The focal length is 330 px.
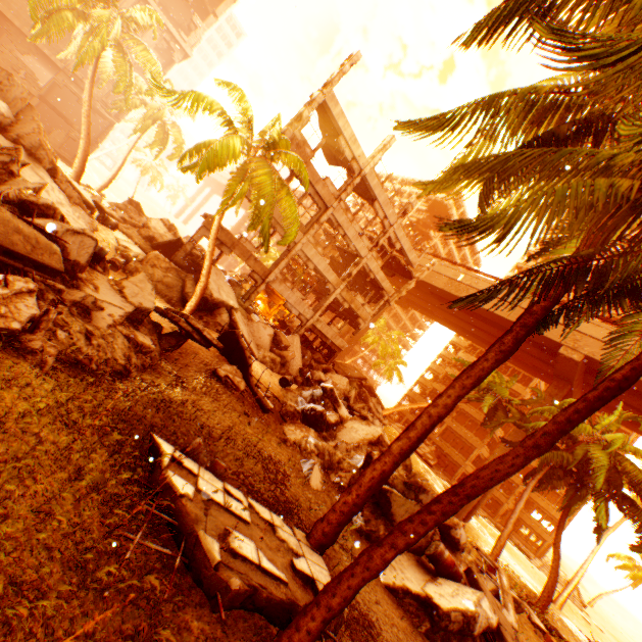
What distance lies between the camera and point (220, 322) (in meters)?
15.5

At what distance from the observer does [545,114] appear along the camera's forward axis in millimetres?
6225

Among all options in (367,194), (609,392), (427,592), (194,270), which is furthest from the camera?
(367,194)

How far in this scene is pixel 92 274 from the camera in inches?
358

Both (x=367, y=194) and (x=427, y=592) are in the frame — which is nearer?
(x=427, y=592)

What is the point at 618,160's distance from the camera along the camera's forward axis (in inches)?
89.2

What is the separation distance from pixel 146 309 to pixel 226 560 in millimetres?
7302

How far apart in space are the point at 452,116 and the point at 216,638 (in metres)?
8.87

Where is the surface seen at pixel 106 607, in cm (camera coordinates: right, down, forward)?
(-208, 278, 317)

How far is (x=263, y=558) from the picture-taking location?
4.56m

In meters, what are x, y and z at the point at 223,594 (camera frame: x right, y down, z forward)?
(-1.09, 3.05, 3.64)

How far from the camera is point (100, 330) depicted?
7.76 metres

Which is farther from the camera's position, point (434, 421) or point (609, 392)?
point (434, 421)

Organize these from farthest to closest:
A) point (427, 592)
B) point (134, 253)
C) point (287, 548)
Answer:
point (134, 253) → point (427, 592) → point (287, 548)

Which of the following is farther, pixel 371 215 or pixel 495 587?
pixel 371 215

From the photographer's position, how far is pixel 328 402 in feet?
50.7

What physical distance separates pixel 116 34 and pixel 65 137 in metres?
18.4

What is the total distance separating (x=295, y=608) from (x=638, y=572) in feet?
191

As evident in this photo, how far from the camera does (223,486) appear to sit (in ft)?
19.9

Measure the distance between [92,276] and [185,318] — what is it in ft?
8.68

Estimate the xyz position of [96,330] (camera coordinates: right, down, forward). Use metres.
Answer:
(-5.20, 0.21, 7.59)

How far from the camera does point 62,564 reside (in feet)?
9.92

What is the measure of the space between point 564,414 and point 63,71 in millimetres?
40338
